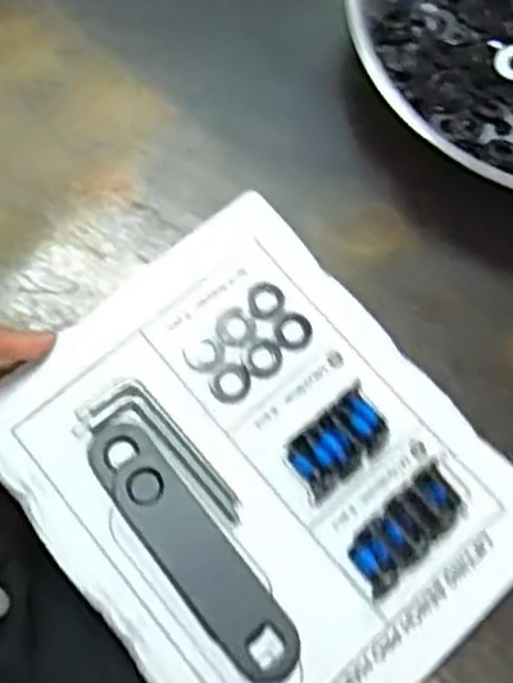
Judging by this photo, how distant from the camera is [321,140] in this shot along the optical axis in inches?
19.24

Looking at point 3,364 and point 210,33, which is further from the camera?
point 210,33

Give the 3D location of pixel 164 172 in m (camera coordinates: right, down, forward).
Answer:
(-0.050, -0.093, 0.476)

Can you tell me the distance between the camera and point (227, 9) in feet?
1.666

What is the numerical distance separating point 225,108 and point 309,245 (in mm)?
96

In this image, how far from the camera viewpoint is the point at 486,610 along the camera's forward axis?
415 mm

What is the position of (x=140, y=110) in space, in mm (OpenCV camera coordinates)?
(-65, -131, 486)

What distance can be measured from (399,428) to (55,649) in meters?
0.206

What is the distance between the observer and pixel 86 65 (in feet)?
1.618

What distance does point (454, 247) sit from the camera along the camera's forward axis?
0.473 meters

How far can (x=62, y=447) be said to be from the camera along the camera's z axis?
16.70 inches

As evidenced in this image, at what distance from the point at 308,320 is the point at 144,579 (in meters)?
0.145

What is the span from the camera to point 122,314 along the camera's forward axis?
1.465ft

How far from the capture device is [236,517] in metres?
0.424

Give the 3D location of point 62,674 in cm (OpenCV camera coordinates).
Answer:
(-9.7, 16.3, 46.2)

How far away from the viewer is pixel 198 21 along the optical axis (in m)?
0.505

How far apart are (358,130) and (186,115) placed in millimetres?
97

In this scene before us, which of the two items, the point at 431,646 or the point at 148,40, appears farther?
the point at 148,40

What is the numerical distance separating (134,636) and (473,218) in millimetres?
269

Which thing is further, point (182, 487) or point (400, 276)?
point (400, 276)

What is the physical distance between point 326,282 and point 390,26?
0.499 feet
